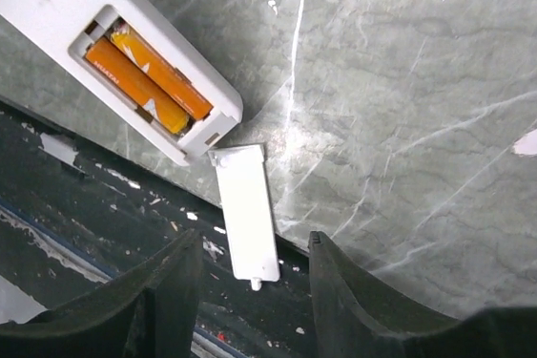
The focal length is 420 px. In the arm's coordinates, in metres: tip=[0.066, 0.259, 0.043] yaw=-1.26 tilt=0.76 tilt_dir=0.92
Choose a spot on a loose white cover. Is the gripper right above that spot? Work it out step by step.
Loose white cover: at (247, 210)
Where the gripper would land: (293, 211)
Error right in the image ~ -0.022 m
Error up in the image ~ -0.002 m
Image right, in the arm's axes = (cos(yaw), sin(yaw)) = (cos(-1.26), sin(-1.26)) = (0.306, -0.952)
Image up, in the arm's axes = (-sin(yaw), cos(yaw)) = (0.952, 0.306)
Move = error right * image right + error up * image up = -0.022 * (0.306, -0.952) + (-0.002) * (0.952, 0.306) = (-0.009, 0.020) m
Target = tip + move = (0.066, 0.259) + (-0.009, 0.020) = (0.057, 0.279) m
Distance to move = sqrt((-0.009)**2 + 0.020**2) = 0.022 m
Lined up (within 0.02 m)? 0.022 >= 0.02, so no
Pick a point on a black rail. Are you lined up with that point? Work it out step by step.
Black rail: at (1, 178)
Where the gripper would land: (293, 211)
Error right in the image ~ -0.204 m
Error up in the image ~ -0.008 m, after correcting for the viewing angle (in raw pixels, the point is above the landing spot)
Image right, in the arm's axes = (cos(yaw), sin(yaw)) = (cos(-1.26), sin(-1.26)) = (0.306, -0.952)
Image up, in the arm's axes = (-sin(yaw), cos(yaw)) = (0.952, 0.306)
Move = error right * image right + error up * image up = -0.204 * (0.306, -0.952) + (-0.008) * (0.952, 0.306) = (-0.070, 0.192) m
Target = tip + move = (0.066, 0.259) + (-0.070, 0.192) = (-0.004, 0.451) m
Distance to move = sqrt((-0.070)**2 + 0.192**2) = 0.204 m
Lined up (within 0.02 m)? 0.204 >= 0.02, so no
